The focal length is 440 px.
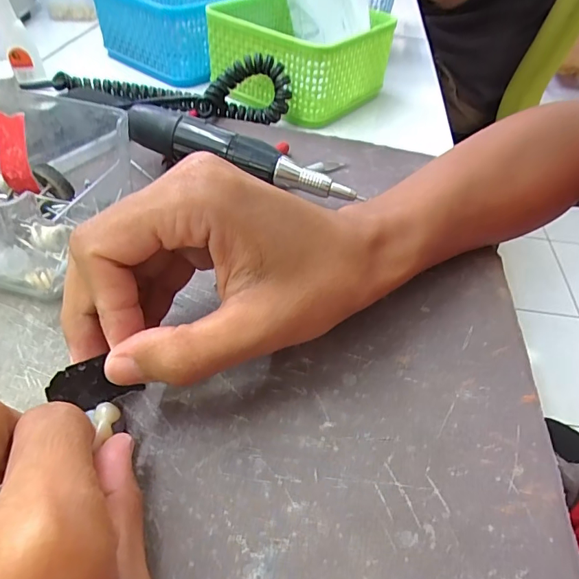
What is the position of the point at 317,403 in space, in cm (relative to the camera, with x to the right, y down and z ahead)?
(1.2, 5.0, 19.0)

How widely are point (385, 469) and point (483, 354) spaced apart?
0.086 metres

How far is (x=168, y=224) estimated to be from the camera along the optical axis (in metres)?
0.148

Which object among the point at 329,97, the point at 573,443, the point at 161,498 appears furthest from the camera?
the point at 573,443

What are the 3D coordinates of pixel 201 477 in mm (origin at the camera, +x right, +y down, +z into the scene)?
(-34, 72, 164)

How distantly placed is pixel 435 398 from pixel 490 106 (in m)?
1.166

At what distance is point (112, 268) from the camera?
14.8 cm

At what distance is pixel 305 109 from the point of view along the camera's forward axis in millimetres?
378

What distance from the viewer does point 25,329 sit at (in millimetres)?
209

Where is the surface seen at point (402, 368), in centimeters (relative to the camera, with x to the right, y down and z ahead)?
(5.4, 3.8, 20.7)

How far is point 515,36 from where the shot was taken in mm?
992

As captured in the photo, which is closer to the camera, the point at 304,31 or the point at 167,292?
the point at 167,292

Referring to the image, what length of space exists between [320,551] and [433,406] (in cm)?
8.1

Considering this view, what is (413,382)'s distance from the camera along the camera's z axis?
0.202 meters

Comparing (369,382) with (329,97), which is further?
(329,97)

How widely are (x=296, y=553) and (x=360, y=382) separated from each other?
0.256 ft

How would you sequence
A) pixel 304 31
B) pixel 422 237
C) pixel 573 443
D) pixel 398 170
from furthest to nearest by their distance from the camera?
pixel 573 443, pixel 304 31, pixel 398 170, pixel 422 237

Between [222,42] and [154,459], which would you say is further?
[222,42]

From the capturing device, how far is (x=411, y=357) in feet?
0.693

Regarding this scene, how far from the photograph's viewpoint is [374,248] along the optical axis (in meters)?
0.191

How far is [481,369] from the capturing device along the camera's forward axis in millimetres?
209

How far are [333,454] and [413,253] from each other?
9.7 centimetres
